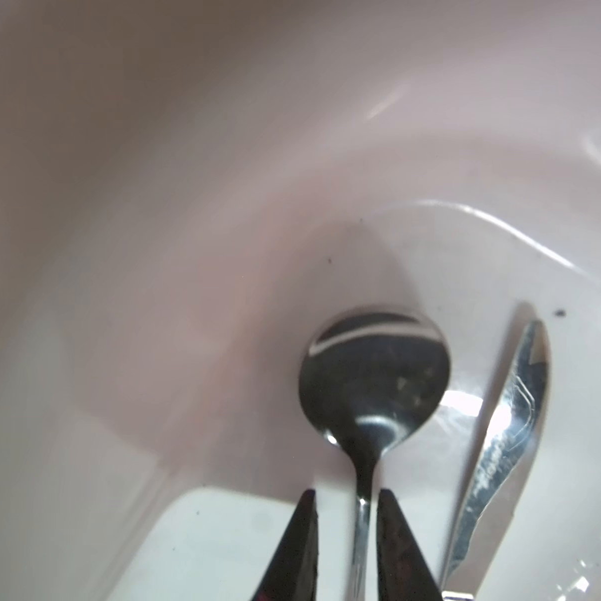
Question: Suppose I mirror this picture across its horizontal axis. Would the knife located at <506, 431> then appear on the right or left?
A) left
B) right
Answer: B

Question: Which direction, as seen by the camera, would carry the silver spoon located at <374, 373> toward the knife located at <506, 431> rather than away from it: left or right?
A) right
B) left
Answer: A

